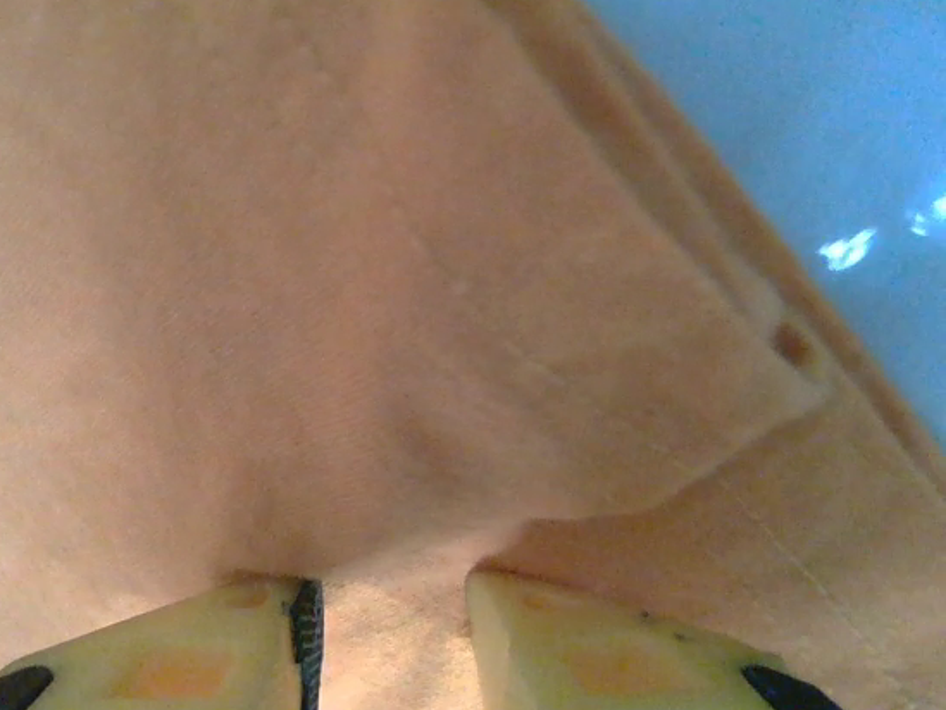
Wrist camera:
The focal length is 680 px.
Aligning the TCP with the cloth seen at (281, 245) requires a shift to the left.
